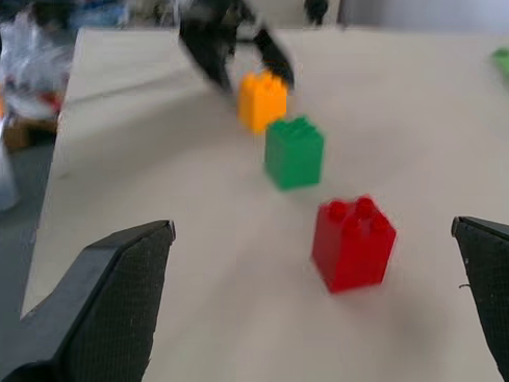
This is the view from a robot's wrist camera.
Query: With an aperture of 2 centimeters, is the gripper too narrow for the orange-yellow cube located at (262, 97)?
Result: yes
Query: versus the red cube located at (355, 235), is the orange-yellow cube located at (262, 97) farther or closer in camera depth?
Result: farther
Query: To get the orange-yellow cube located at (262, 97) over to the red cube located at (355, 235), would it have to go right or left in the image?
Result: right
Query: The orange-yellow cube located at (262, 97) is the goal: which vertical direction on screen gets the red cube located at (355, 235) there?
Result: up
